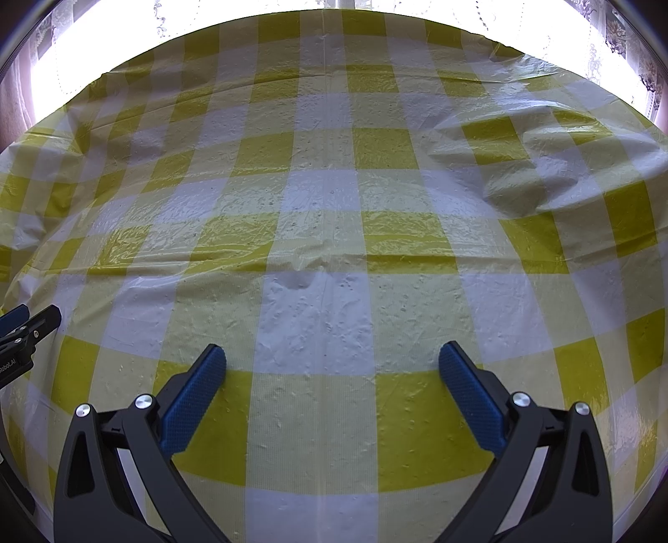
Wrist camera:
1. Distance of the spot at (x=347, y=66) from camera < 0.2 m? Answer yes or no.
No
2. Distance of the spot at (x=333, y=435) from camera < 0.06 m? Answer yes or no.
No
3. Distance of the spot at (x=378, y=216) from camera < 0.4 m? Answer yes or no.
Yes
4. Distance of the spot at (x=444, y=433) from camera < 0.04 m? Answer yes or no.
No
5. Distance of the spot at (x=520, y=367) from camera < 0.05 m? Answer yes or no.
No
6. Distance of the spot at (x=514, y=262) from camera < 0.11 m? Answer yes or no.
No
